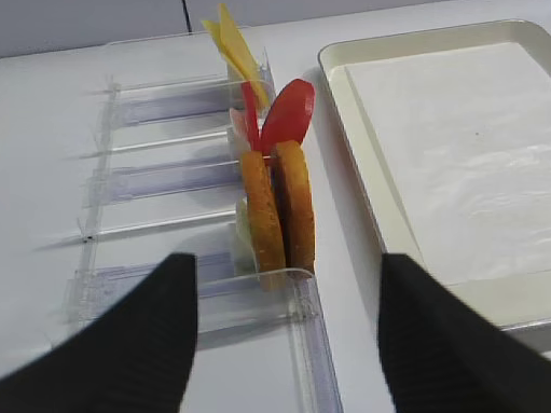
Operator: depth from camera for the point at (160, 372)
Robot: roughly 9.3cm
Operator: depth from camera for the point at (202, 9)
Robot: roughly 67.2cm
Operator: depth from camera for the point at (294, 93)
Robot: roughly 46.3cm
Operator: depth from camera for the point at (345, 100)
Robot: roughly 55.8cm
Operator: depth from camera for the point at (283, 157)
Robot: roughly 35.6cm
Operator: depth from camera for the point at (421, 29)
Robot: roughly 65.6cm
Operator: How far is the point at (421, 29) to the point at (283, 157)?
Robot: roughly 39.9cm
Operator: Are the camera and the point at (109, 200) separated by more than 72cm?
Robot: no
